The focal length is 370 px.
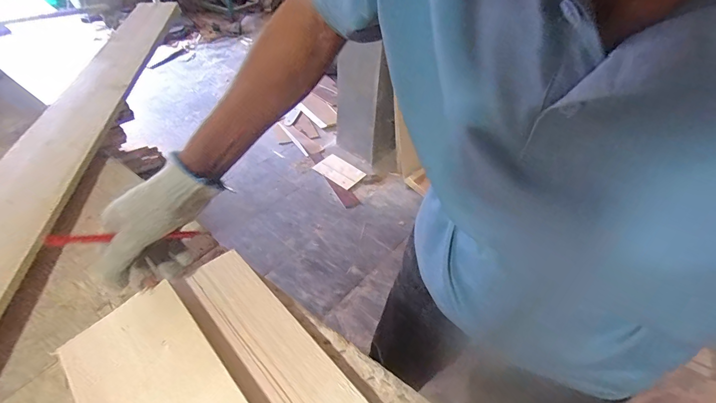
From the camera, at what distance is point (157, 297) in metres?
0.428

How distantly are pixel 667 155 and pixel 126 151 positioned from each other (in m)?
2.190

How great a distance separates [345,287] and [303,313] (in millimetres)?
980

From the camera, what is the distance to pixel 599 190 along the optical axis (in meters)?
0.217

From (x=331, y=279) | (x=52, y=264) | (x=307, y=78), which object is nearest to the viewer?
(x=307, y=78)

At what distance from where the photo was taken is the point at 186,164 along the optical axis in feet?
1.295

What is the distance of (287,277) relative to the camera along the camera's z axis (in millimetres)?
1454

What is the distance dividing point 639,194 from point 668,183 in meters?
0.015

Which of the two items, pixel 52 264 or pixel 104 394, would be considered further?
pixel 52 264

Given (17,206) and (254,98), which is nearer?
(254,98)

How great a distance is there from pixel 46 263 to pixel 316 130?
1.713 m

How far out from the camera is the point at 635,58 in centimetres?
14.8

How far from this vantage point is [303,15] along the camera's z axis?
420mm

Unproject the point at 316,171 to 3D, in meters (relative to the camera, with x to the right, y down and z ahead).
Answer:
(-0.212, -0.156, 1.890)

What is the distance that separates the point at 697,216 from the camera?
190mm

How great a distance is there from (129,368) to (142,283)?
3.67 inches

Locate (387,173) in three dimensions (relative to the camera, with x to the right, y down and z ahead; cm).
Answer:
(14.5, -13.8, 182.6)

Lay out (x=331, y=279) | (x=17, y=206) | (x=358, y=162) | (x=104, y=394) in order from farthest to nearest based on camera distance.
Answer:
(x=358, y=162) > (x=331, y=279) > (x=17, y=206) > (x=104, y=394)

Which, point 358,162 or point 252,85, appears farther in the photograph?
point 358,162

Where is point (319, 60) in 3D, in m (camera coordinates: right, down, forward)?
(-0.046, -0.169, 0.439)

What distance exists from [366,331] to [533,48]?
1.128 m

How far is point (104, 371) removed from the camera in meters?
0.366

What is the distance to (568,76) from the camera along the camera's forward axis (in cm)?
18.6
